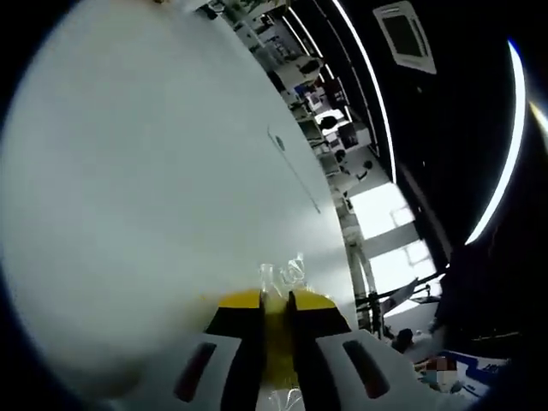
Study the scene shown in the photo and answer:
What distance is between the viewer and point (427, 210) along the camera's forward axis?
3305 millimetres

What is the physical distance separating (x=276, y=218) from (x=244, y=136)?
0.406 feet

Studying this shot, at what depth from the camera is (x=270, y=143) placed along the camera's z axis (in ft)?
1.107

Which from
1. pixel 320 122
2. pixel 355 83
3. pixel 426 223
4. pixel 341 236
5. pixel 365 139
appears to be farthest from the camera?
pixel 365 139

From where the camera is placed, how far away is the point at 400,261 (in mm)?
3824

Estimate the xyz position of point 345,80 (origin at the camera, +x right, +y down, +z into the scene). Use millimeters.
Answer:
(2275, -4169, 4693)

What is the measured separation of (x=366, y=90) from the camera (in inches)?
152.26

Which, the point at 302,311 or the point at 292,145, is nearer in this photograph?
the point at 302,311

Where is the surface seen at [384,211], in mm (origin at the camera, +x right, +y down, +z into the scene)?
(3201, 162, 4774)

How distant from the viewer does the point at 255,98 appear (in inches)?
14.49

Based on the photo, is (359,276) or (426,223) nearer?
(359,276)

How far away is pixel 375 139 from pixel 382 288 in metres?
4.802

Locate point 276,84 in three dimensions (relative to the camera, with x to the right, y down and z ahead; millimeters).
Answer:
(-6, -1687, 2116)

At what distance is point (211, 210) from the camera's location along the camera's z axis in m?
0.137

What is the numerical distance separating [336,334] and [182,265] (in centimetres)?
9.1

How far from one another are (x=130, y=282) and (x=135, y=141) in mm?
85

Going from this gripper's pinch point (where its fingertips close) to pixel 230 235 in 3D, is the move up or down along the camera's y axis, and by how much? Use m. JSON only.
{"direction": "up", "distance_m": 0.026}

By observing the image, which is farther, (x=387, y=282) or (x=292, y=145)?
(x=387, y=282)

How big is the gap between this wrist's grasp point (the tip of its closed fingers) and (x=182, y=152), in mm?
117

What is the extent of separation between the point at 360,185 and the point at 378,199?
2.691 ft

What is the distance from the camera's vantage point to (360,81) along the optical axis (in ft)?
12.772

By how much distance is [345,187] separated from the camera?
3.434 meters

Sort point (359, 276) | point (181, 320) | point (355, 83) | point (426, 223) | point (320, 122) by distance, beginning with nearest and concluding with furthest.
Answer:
point (181, 320), point (359, 276), point (320, 122), point (426, 223), point (355, 83)

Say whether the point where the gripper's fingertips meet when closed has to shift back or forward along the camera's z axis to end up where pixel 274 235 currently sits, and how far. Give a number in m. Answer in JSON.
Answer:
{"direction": "forward", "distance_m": 0.095}

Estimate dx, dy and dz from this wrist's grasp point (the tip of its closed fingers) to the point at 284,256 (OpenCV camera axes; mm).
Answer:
(12, 14, 99)

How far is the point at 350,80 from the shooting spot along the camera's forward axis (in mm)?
4406

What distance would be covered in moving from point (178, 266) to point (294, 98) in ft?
10.232
